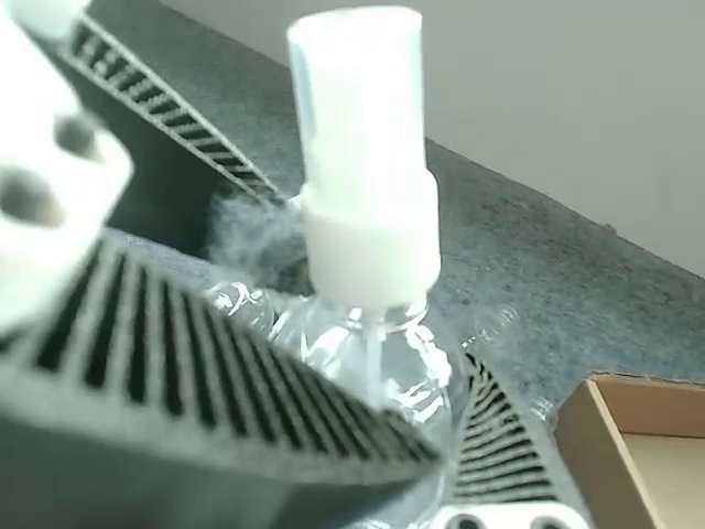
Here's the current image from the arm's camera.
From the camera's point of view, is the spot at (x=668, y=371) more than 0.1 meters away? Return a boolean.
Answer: True
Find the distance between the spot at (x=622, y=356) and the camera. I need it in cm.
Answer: Approximately 31.3 centimeters.
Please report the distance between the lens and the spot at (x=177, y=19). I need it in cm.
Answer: Approximately 53.7 centimeters.
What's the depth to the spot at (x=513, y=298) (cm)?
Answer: Approximately 32.8 centimeters.
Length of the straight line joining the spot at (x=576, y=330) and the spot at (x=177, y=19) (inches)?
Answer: Approximately 19.9 inches.
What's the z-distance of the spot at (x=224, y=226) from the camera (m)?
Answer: Approximately 0.092 meters.
